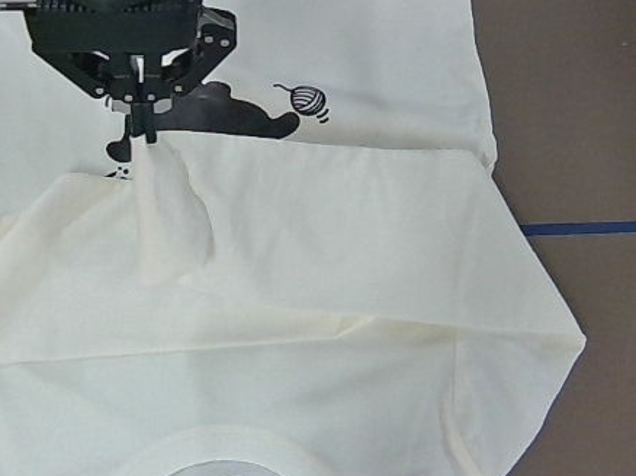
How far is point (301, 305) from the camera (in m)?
0.779
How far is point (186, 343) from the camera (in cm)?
79.3
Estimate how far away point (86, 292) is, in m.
0.806
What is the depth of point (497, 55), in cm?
92.0
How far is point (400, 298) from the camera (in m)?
0.788
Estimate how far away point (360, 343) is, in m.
0.797
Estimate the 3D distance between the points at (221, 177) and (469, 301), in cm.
23.2
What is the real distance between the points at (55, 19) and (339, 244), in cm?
36.2
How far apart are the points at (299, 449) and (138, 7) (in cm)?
41.3
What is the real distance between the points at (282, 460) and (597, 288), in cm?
29.3
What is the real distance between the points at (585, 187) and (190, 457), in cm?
40.1
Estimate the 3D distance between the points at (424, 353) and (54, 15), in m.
0.440
